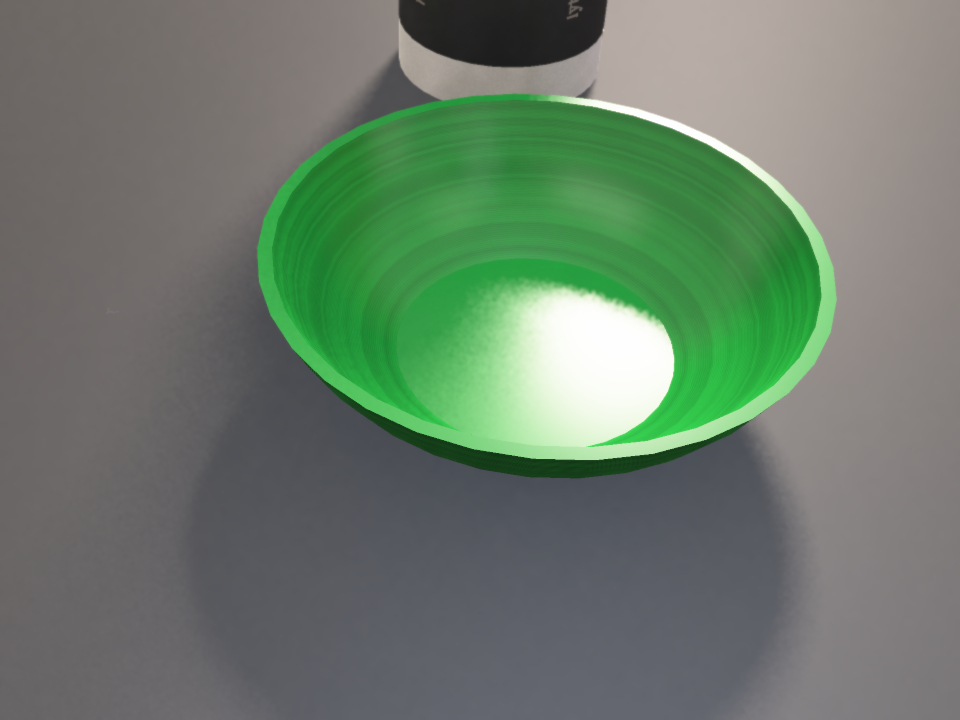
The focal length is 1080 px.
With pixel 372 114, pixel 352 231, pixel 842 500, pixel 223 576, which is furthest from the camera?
pixel 372 114

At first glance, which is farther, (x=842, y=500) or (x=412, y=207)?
(x=412, y=207)

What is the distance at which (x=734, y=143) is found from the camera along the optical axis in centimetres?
32.3

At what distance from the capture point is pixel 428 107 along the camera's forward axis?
0.265m

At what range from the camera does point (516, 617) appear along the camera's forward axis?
7.96 inches

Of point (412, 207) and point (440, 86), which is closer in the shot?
point (412, 207)

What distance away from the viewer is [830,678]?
0.196 metres

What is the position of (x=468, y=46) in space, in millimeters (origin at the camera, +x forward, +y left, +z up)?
(316, 3, 92)

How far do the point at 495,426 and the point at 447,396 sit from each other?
0.013 meters

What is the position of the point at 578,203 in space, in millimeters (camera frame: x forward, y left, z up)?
(274, -25, 40)

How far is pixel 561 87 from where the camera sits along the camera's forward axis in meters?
0.330

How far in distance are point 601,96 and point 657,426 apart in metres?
0.146

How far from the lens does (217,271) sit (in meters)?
0.270

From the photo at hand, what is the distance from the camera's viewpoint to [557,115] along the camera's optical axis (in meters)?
0.271

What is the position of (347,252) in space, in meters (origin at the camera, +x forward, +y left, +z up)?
(0.251, 0.031, 0.025)

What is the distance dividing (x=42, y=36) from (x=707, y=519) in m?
0.266

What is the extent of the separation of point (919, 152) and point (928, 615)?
0.168 metres

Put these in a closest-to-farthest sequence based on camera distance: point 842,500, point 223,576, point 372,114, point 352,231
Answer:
point 223,576 < point 842,500 < point 352,231 < point 372,114

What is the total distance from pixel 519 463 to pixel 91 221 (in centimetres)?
15.2

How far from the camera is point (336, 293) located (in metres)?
0.243

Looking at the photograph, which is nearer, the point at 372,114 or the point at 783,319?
the point at 783,319

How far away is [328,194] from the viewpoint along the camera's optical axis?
0.816ft

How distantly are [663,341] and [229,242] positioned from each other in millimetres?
113
